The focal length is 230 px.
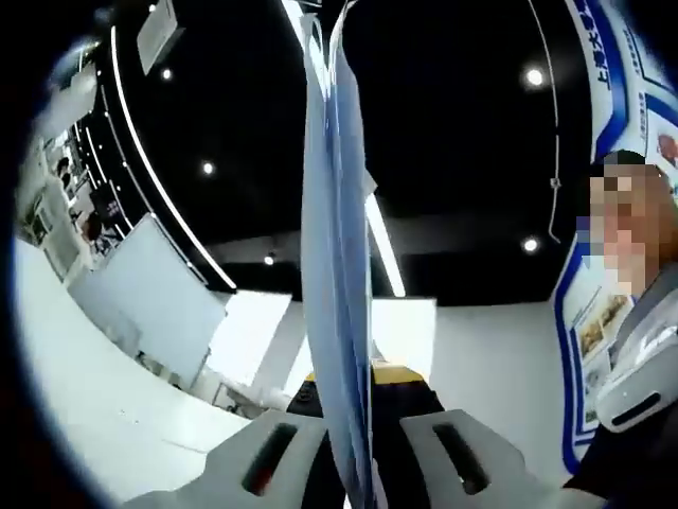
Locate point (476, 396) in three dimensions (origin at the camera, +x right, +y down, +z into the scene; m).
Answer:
(1.253, 1.498, 1.801)

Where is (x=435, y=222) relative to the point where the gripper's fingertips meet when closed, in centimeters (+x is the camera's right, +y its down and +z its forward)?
(82.2, -40.6, 214.5)

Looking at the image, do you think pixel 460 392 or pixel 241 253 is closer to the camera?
pixel 460 392

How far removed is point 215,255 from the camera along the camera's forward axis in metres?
3.79

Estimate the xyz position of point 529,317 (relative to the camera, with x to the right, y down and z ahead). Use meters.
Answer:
(2.222, 0.808, 2.215)

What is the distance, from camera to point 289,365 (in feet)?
8.97

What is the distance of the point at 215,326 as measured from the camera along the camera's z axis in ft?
4.10

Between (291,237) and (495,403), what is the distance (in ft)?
10.60

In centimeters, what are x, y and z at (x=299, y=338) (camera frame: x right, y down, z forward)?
(-87.5, 121.9, 304.9)

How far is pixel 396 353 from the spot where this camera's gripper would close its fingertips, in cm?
265.5

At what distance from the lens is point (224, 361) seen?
300.6 centimetres

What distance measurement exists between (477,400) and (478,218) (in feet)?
6.38

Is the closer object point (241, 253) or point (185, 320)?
point (185, 320)

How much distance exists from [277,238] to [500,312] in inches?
126.83

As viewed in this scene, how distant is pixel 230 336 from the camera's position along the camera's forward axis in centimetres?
341.8

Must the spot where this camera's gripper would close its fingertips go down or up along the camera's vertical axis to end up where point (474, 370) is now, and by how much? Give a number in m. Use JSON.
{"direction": "down", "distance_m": 1.237}

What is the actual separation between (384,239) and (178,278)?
5.700 ft

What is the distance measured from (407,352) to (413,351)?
77 millimetres

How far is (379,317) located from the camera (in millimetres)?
2951

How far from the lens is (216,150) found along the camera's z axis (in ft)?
7.29

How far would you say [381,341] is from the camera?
2664mm

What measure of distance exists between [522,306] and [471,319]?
789 mm

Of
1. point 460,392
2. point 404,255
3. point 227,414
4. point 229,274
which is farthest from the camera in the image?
point 229,274

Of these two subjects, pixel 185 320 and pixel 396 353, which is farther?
pixel 396 353

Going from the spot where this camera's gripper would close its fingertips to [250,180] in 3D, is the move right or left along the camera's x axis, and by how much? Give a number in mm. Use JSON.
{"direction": "left", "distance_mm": 1355}

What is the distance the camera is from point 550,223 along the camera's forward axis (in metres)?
1.81

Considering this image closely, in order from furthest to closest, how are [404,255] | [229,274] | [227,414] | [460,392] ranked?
1. [229,274]
2. [404,255]
3. [460,392]
4. [227,414]
